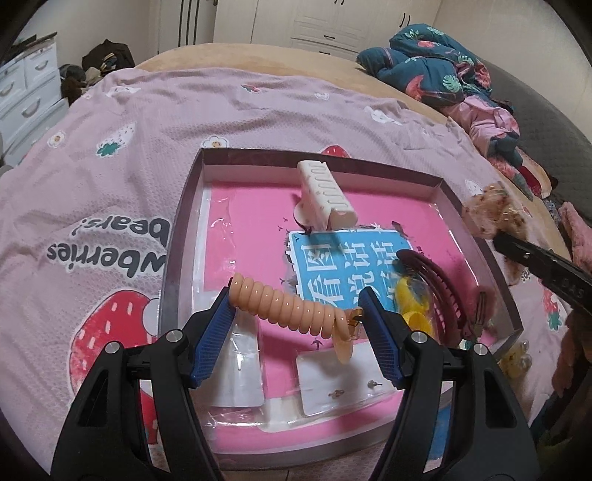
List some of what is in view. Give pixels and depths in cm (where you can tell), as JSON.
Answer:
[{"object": "shallow pink-lined tray", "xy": [178, 229], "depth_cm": 13.2}, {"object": "peach spiral hair tie", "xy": [292, 307]}, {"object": "pink strawberry-print blanket", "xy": [111, 148], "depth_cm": 19.8}, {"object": "dark red comb clip", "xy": [433, 281], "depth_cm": 16.4}]

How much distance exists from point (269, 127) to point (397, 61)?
1114 millimetres

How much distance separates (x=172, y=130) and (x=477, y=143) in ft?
3.196

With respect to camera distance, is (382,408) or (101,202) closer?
(382,408)

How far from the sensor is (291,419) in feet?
0.335

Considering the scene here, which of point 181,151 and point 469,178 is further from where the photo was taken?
point 469,178

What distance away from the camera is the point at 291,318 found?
105mm

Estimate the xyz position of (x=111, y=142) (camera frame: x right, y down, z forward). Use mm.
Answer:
(-240, -122, 204)

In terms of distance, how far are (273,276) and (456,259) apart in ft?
0.698

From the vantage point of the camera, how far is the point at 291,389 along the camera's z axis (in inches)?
4.51

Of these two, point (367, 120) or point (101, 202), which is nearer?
point (101, 202)

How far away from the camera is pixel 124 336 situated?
109mm

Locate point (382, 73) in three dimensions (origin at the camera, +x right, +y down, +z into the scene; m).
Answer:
(0.460, -0.864, 0.926)

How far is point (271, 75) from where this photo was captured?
1.433 feet

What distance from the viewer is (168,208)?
0.554 feet

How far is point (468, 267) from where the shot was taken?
216 millimetres

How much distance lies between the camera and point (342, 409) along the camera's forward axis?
0.107 metres

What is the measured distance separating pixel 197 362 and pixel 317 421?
9.2cm
